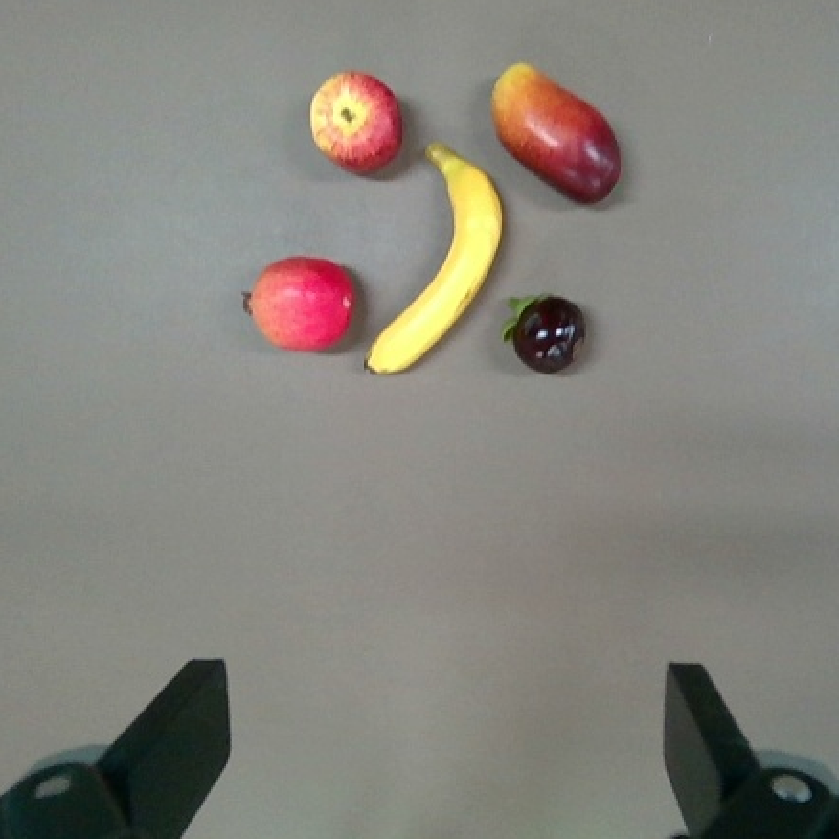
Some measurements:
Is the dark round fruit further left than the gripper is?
No.
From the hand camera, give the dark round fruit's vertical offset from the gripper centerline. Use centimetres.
9.0 centimeters up.
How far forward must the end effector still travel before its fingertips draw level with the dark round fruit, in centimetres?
41.8 centimeters.
